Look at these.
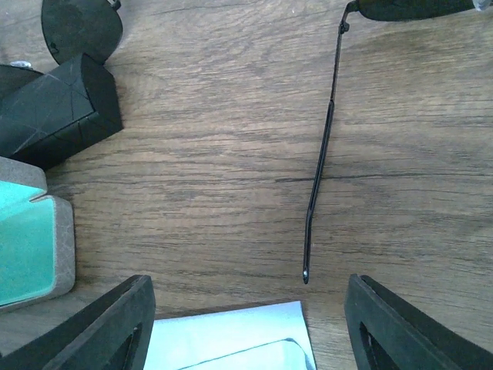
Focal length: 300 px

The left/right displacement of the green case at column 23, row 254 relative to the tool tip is 16.6 cm to the left.
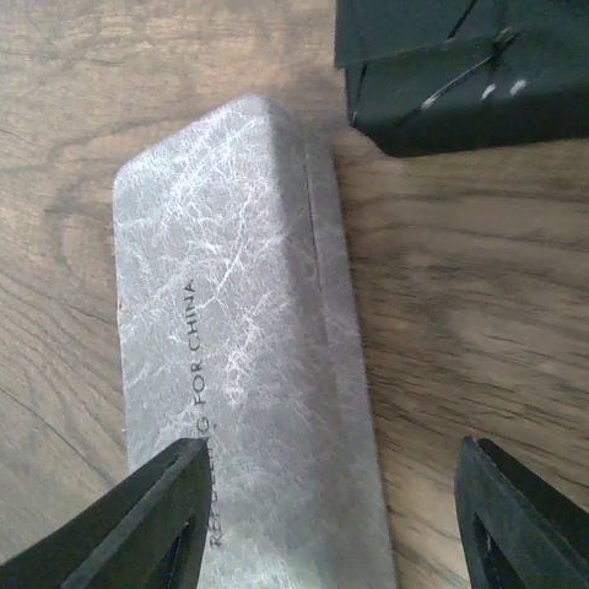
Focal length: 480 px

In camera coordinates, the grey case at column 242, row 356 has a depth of 11.5 cm.
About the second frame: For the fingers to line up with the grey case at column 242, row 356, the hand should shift 2.2 cm to the left.
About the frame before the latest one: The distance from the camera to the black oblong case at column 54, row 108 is 19.8 cm.
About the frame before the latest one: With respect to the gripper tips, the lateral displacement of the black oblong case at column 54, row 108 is 13.0 cm to the left.
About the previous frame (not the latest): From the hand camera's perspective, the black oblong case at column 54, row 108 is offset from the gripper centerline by 3.4 cm up.
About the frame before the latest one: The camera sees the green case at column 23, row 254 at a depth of 21.9 cm.
